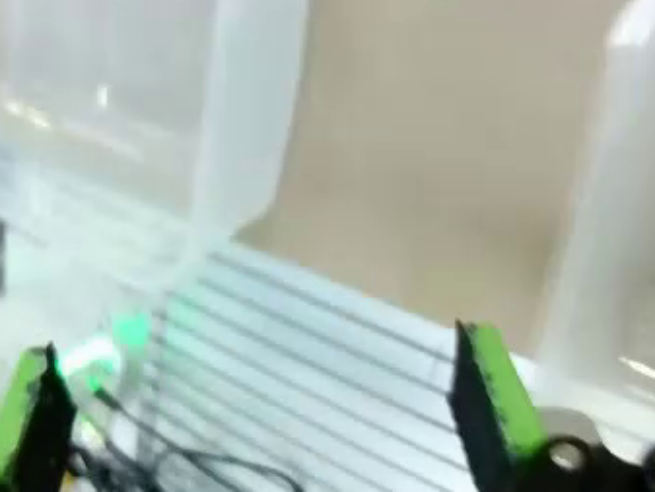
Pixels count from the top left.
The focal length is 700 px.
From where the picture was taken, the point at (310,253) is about 41.5 centimetres away.
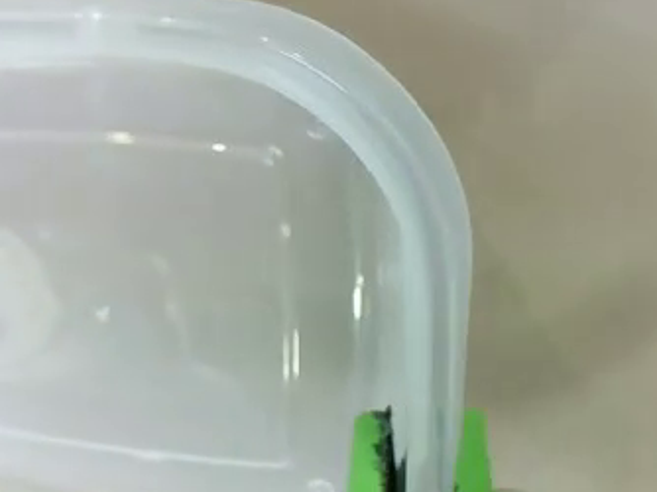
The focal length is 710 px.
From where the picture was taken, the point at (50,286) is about 21.1 centimetres away.
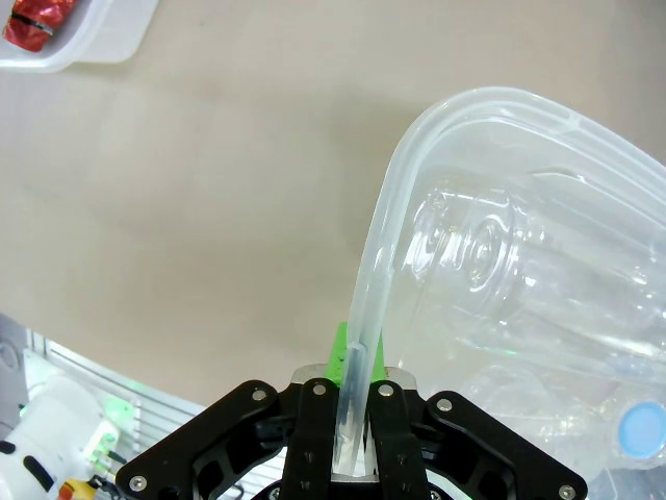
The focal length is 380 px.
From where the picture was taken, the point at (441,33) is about 24.9 centimetres away.
